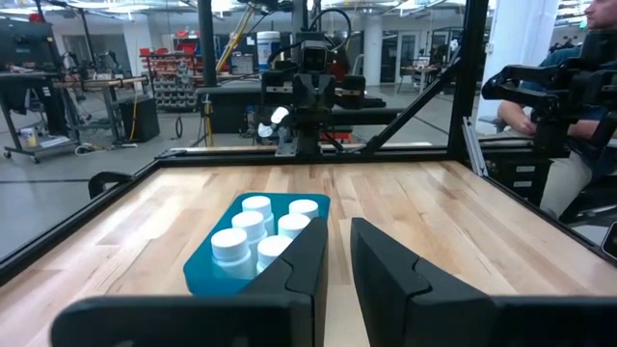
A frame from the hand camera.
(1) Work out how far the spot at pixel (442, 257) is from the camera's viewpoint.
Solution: The depth is 0.41 metres.
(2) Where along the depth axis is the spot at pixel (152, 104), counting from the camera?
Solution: Approximately 3.74 metres.
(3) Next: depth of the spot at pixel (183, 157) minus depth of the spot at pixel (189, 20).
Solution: Just about -3.65 metres.
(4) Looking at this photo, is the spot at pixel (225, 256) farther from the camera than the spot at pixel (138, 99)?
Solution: no
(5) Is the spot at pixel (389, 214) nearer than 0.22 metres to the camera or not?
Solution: no
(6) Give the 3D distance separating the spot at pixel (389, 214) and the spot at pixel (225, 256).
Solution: They're about 0.30 metres apart.
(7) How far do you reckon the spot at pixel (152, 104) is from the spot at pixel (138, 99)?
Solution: I'd say 0.21 metres.
